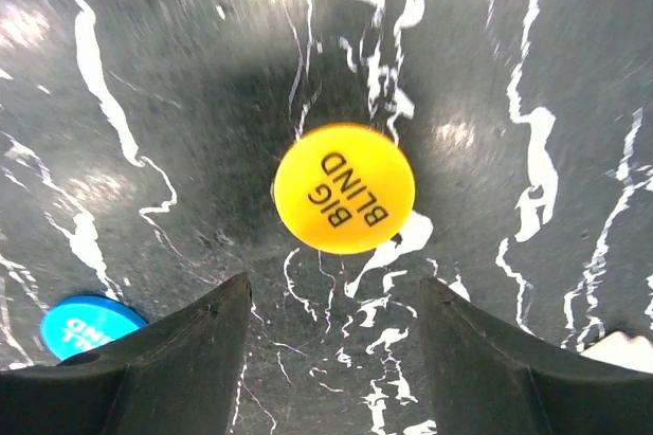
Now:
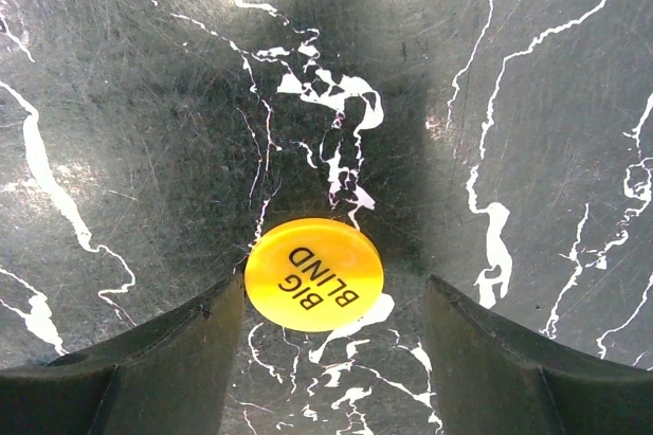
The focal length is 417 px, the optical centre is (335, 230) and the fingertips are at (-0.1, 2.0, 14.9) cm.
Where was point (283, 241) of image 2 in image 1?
[316, 145]
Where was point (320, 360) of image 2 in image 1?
[355, 294]
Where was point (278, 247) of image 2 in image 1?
[311, 151]
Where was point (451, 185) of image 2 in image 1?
[492, 89]
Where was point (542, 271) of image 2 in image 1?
[588, 192]
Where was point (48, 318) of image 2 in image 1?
[94, 240]
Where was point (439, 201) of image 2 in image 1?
[480, 108]
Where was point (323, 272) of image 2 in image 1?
[354, 183]
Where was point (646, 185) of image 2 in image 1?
out of view
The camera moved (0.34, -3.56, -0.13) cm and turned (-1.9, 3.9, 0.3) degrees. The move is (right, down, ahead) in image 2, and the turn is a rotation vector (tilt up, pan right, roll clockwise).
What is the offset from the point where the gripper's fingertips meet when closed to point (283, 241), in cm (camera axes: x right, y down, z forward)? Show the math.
In image 1: (316, 145)
Lens distortion: small
Without the rotation = (316, 145) rotated by (1.9, -3.9, -0.3) degrees = (287, 130)
Parallax in y = 130 - 241 = -111 px
Pixels from centre = 130 - 230 = -100 px
Depth = (focal length * move down - pixels from centre * move ahead) / parallax = (417 * (-3.56) - (-100) * (-0.13)) / (-111) = (-1484.52 - 13) / (-111) = -1497.52 / (-111) = 13.5 cm
Right of the camera = (x - centre x) * depth / focal length = (283 - 335) * 13.5 / 417 = -1.7 cm
Down from the camera = (y - centre y) * depth / focal length = (241 - 230) * 13.5 / 417 = 0.4 cm
From the fingertips = (right, down, depth) - fingertips = (-1.7, 0.4, 13.5) - (-0.1, 2.0, 14.9) = (-1.6, -1.6, -1.4) cm
Is that point where the fingertips would close? no
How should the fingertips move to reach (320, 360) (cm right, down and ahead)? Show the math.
In image 1: (355, 294)
Lens distortion: small
Without the rotation = (355, 294) rotated by (1.9, -3.9, -0.3) degrees = (327, 280)
Parallax in y = 280 - 360 = -80 px
Pixels from centre = 280 - 230 = 50 px
Depth = (focal length * move down - pixels from centre * move ahead) / parallax = (417 * (-3.56) - 50 * (-0.13)) / (-80) = (-1484.52 - (-6.5)) / (-80) = -1478.02 / (-80) = 18.5 cm
Right of the camera = (x - centre x) * depth / focal length = (320 - 335) * 18.5 / 417 = -0.7 cm
Down from the camera = (y - centre y) * depth / focal length = (360 - 230) * 18.5 / 417 = 5.8 cm
From the fingertips = (right, down, depth) - fingertips = (-0.7, 5.8, 18.5) - (-0.1, 2.0, 14.9) = (-0.6, 3.8, 3.6) cm
Is that point where the fingertips would close? no
